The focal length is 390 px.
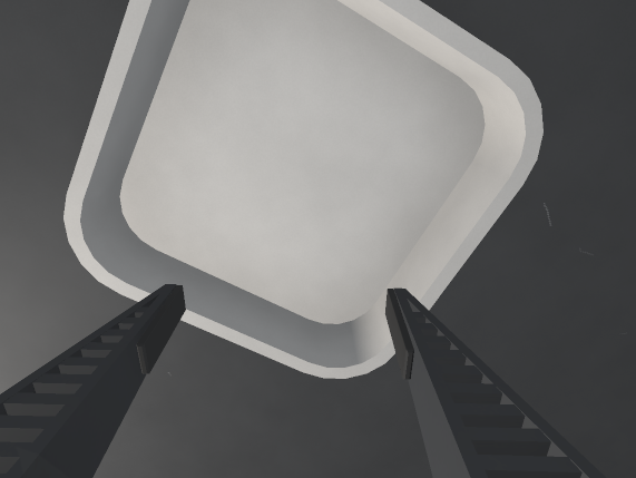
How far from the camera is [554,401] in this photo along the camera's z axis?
283 mm

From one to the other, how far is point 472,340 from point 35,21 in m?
0.305

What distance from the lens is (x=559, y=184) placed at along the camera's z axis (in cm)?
22.4

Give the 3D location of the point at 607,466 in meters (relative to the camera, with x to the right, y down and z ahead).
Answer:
(0.223, 0.175, 0.309)

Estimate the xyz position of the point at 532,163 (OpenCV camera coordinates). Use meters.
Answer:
(0.095, -0.033, 0.174)

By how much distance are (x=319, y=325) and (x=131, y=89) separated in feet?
0.540

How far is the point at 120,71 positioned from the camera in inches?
6.13

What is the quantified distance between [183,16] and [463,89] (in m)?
0.143

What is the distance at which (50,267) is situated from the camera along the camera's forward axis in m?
0.235

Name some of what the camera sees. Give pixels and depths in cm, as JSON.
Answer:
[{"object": "tray", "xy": [295, 156], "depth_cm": 21.1}]

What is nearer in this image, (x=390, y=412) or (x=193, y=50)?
(x=193, y=50)

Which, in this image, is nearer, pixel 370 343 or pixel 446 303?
pixel 370 343

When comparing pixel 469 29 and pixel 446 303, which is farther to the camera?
pixel 446 303

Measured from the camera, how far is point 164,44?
178 millimetres

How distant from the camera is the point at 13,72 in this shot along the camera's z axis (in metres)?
0.195

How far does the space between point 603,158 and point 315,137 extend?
0.522ft

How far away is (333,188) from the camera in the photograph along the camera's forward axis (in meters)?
0.218

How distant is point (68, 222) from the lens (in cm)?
17.8
